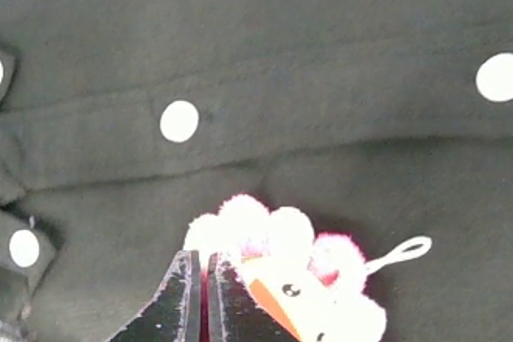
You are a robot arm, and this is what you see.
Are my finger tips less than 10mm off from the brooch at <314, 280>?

Nope

